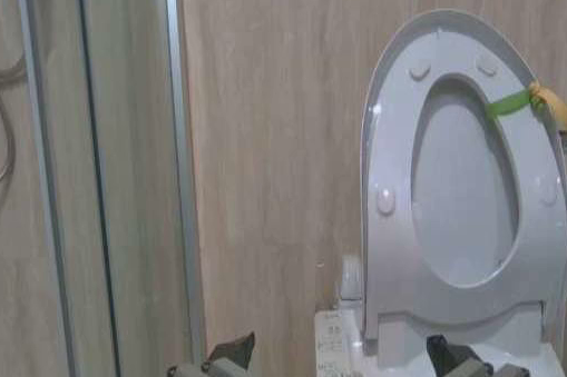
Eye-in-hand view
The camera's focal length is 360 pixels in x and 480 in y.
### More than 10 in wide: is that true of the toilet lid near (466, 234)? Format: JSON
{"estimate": true}

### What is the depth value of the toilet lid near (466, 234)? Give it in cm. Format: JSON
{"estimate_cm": 70.6}

